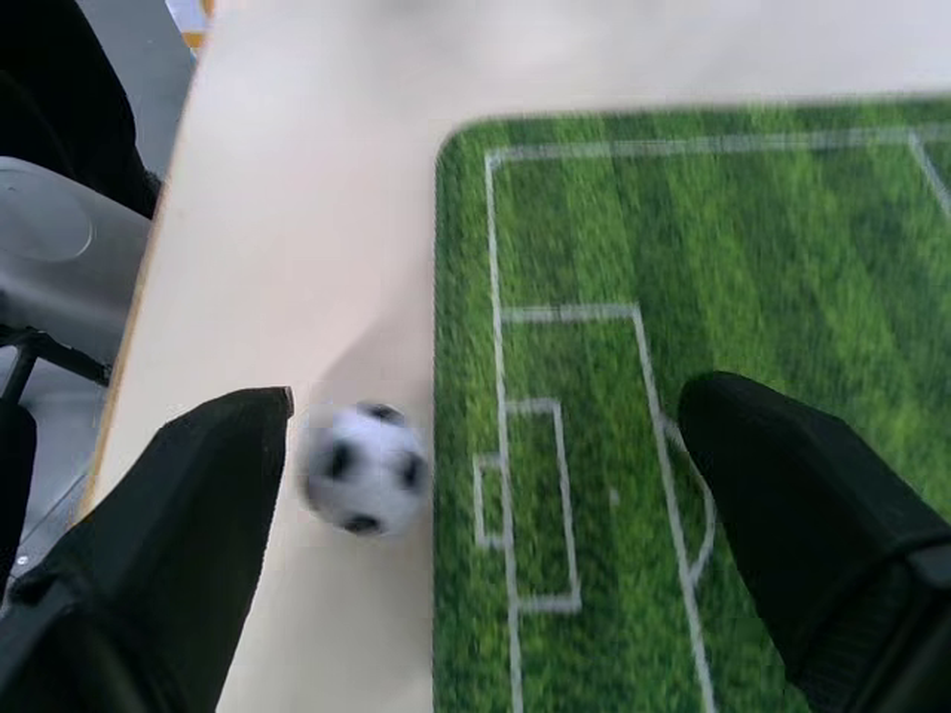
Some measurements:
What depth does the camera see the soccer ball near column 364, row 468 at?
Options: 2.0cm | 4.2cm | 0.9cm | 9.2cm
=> 9.2cm
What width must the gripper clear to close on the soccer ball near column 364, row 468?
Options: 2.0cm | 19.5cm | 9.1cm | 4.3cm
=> 2.0cm
